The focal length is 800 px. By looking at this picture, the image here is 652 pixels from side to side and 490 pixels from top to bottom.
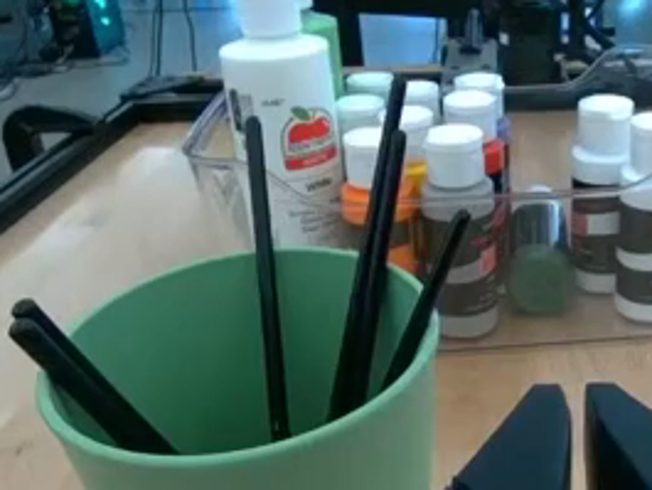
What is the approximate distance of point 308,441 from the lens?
0.162 meters

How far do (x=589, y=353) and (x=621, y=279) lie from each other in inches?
1.56

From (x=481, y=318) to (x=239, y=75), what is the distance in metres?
0.159

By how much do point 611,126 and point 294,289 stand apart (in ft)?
0.660

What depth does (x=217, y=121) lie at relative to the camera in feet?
1.341

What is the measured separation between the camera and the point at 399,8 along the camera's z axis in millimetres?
1119

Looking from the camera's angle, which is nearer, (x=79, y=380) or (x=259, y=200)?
(x=79, y=380)

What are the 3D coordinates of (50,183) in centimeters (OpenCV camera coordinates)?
(-20.1, -4.5, 65.4)

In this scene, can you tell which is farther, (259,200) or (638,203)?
(638,203)

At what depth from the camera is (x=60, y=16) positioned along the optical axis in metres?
4.846

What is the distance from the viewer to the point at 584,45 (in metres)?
0.699

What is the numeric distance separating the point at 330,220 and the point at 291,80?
0.069m

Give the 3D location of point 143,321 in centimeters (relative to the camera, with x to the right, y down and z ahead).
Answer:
(-4.6, 2.0, 22.0)

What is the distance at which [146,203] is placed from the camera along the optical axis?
0.611m

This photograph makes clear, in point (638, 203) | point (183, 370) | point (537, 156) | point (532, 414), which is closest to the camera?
point (532, 414)

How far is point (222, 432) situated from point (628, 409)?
0.163 meters

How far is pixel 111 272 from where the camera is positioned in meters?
0.517

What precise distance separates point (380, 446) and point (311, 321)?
6.3 centimetres

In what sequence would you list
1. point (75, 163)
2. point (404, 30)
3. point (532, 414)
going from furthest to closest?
1. point (404, 30)
2. point (75, 163)
3. point (532, 414)

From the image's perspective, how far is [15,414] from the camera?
397mm

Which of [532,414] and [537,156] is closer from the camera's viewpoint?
[532,414]

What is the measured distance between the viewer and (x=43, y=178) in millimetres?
651

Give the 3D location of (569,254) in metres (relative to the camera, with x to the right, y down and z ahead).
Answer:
(0.119, 0.005, 0.376)
